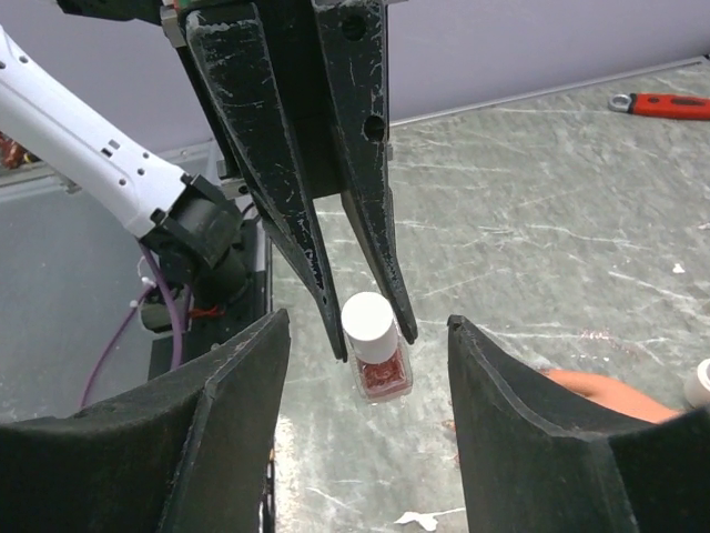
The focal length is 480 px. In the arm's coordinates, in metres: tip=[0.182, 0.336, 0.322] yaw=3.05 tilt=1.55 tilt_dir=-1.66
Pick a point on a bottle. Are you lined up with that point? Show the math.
Bottle: at (371, 328)
Where the gripper would land if lowered straight down: (366, 324)
Offset right in the image ≈ 0.001 m
Offset up in the image ≈ -0.004 m
Image right, in the arm's axes = (cos(yaw), sin(yaw)) = (cos(3.05), sin(3.05)) = (-0.996, 0.091)
Image up, in the arm's axes = (-sin(yaw), cos(yaw)) = (-0.091, -0.996)
Move = offset right × image right + offset up × image up = 0.001 × (-0.996, 0.091) + (-0.004) × (-0.091, -0.996) = (-0.001, 0.004) m
Goal = tip + move = (0.182, 0.336) + (-0.001, 0.004) = (0.181, 0.340) m
Distance to move = √((-0.001)² + 0.004²) = 0.004 m
Lined up (within 0.02 m)? 0.004 < 0.02, so yes
